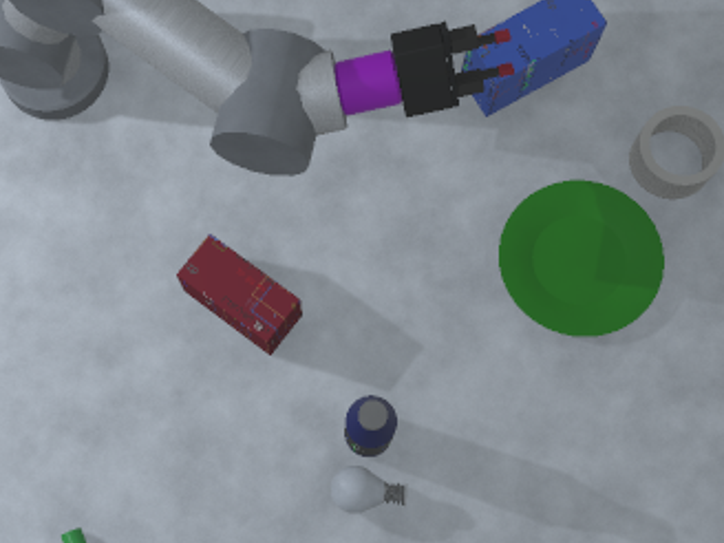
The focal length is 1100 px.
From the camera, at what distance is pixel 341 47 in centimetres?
141.2

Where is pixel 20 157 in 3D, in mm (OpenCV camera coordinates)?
(-424, -142, 1360)

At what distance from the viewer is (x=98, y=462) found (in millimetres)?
1256

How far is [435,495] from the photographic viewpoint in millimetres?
1257

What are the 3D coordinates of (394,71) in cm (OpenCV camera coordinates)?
(3.0, -19.5, 110.1)

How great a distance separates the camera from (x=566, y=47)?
132.0cm

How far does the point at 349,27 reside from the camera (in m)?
1.420

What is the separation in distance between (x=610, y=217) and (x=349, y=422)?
419 mm

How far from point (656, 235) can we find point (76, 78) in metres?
0.724

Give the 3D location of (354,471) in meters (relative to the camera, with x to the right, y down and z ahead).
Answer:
(-0.008, 0.221, 1.216)

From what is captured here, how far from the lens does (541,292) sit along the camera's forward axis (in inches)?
52.02

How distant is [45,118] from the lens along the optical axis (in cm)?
136.5

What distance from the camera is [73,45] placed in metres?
1.325

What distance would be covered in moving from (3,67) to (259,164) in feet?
1.168

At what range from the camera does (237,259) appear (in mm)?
1253
